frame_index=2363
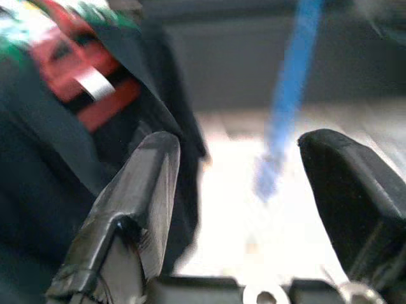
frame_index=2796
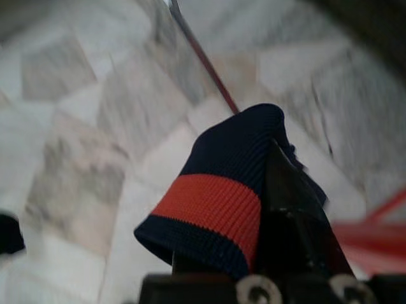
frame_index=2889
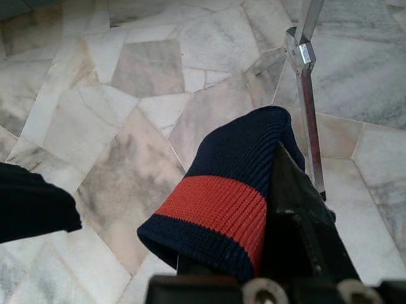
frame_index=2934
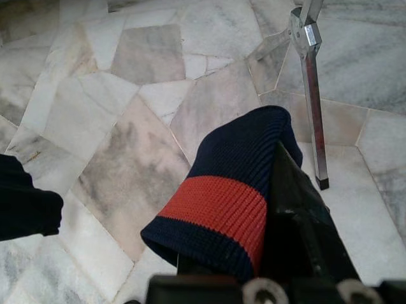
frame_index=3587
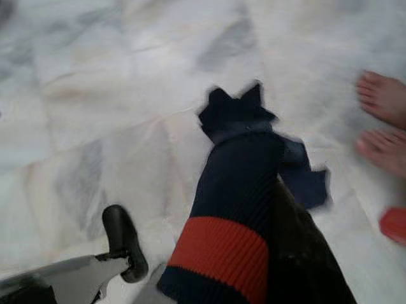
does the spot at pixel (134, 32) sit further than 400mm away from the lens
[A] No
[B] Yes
B
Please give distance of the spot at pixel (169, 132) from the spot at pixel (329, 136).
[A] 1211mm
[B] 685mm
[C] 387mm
C
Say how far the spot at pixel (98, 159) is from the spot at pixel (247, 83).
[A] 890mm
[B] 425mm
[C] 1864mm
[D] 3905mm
B
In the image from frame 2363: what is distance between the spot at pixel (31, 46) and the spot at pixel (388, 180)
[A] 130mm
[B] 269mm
B
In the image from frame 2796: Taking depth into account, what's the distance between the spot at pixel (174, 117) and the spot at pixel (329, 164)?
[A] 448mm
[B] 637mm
A
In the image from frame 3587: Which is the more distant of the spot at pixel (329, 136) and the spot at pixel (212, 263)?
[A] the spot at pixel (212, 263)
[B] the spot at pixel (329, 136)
B
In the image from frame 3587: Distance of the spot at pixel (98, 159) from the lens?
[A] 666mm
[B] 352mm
A
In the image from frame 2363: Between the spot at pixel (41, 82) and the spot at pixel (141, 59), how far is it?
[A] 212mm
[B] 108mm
B
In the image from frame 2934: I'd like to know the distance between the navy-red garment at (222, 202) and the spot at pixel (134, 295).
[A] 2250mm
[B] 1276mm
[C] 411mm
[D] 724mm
D
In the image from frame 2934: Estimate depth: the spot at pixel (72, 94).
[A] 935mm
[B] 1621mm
A
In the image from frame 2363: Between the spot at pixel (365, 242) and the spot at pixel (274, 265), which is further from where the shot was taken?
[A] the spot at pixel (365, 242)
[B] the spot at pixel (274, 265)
B
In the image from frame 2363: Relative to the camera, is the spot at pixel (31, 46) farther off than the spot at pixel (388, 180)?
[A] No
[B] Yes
B
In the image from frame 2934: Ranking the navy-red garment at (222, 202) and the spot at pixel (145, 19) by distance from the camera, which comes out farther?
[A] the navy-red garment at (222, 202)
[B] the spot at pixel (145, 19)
B
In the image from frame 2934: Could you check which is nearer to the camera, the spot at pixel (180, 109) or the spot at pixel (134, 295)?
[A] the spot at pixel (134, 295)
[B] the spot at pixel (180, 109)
A
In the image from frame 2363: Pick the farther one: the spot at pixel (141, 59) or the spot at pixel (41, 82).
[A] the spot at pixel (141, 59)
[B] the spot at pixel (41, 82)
A
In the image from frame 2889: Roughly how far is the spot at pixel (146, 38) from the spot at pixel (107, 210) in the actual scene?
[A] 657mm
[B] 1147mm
A
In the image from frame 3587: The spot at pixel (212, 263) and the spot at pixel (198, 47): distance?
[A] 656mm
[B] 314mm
A
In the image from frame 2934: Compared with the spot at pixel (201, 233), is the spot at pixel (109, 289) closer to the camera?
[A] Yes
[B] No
B
